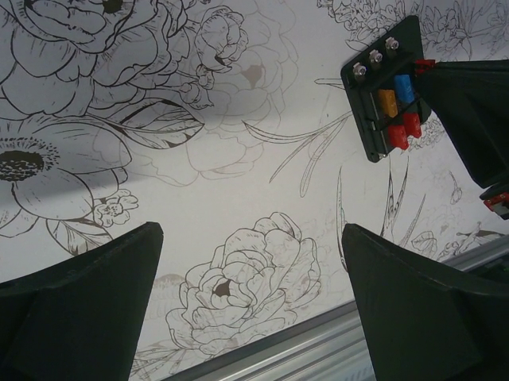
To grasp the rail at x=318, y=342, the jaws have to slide right.
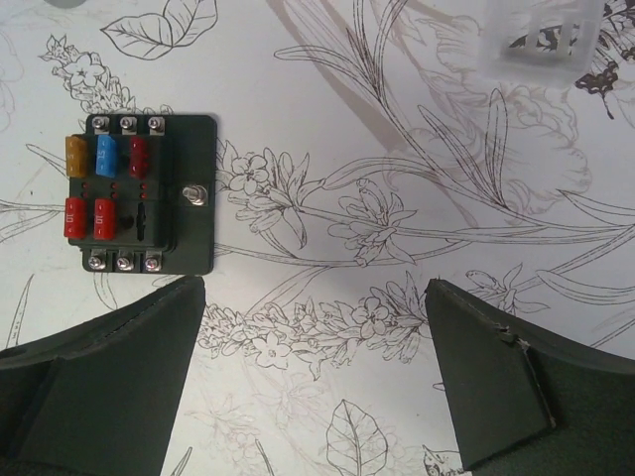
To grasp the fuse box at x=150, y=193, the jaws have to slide left.
